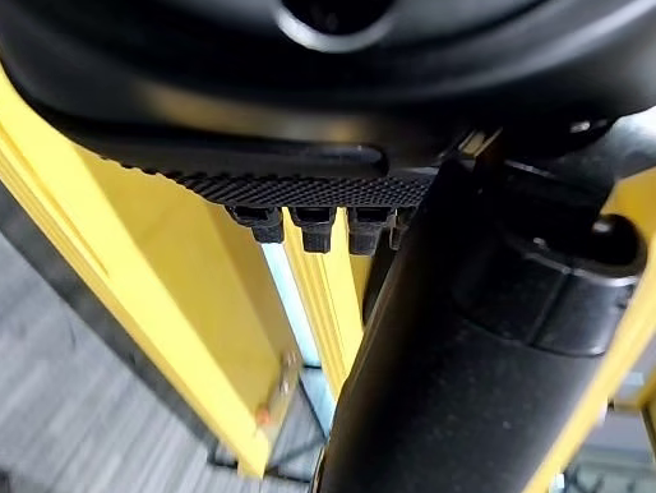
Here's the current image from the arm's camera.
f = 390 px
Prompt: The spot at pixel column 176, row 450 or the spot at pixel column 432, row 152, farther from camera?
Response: Between the spot at pixel column 176, row 450 and the spot at pixel column 432, row 152, the greater distance from the camera belongs to the spot at pixel column 176, row 450.

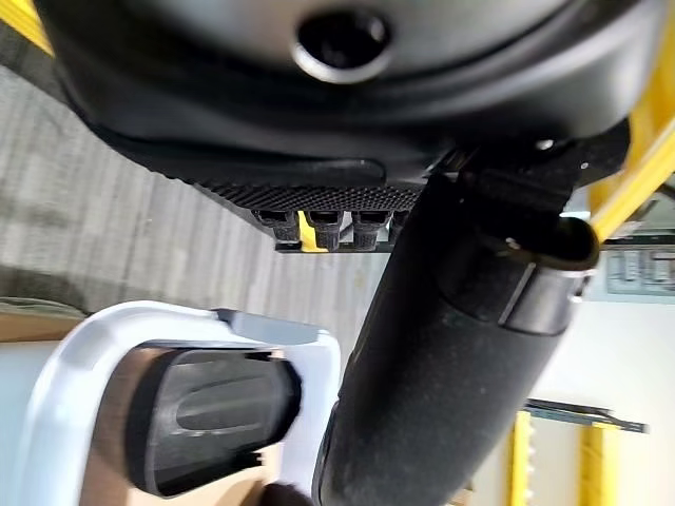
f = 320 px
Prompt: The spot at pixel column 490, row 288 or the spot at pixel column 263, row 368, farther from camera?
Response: Between the spot at pixel column 490, row 288 and the spot at pixel column 263, row 368, the greater distance from the camera belongs to the spot at pixel column 263, row 368.

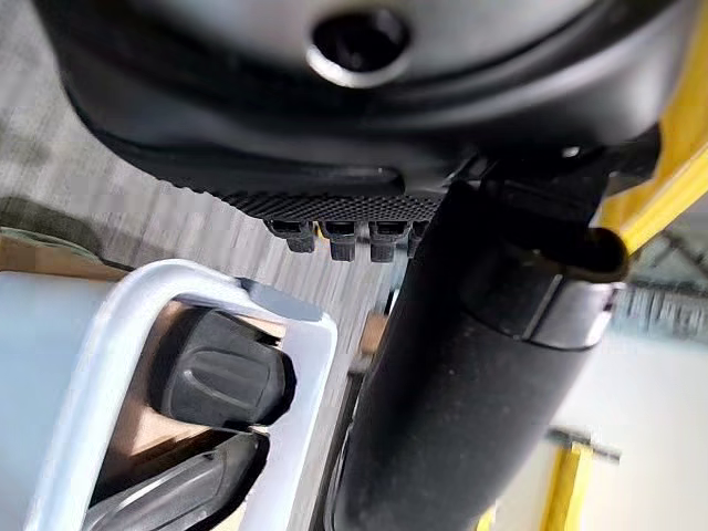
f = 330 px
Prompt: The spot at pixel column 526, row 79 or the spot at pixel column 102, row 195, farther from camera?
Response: Between the spot at pixel column 526, row 79 and the spot at pixel column 102, row 195, the greater distance from the camera belongs to the spot at pixel column 102, row 195.

